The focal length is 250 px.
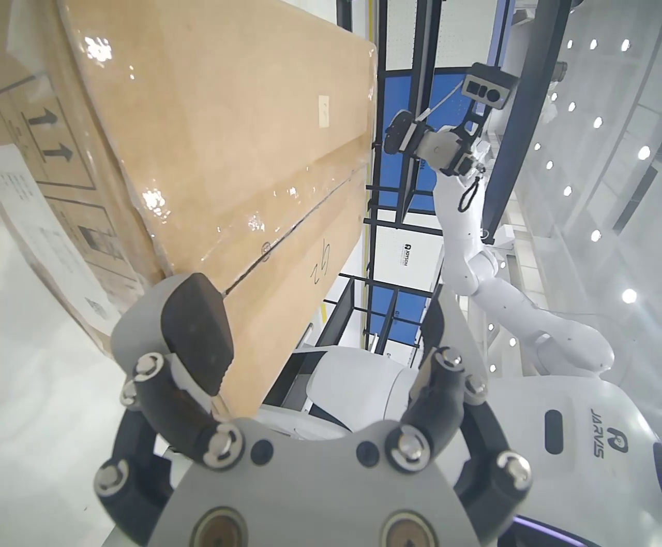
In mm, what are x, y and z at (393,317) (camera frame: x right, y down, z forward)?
(561, 288, 1807)

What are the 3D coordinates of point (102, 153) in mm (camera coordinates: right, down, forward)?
(-59, -34, 65)

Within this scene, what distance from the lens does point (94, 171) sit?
6.7 cm

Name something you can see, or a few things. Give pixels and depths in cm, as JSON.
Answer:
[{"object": "box", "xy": [233, 155], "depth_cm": 10.7}]

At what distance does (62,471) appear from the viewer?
0.205 metres

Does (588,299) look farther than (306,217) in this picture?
Yes

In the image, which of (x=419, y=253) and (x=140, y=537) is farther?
(x=419, y=253)

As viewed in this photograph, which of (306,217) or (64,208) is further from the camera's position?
(306,217)

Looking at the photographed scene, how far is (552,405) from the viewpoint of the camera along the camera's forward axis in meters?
0.368

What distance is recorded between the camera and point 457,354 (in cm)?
8.3

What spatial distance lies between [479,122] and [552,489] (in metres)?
0.540

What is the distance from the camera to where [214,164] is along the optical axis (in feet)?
0.324

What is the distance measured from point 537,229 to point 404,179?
506.7 cm

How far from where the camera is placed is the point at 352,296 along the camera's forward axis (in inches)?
78.00

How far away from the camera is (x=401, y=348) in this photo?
388.7 cm

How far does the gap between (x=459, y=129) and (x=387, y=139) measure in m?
0.142

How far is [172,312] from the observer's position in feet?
0.261

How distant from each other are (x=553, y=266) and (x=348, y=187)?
5215 mm
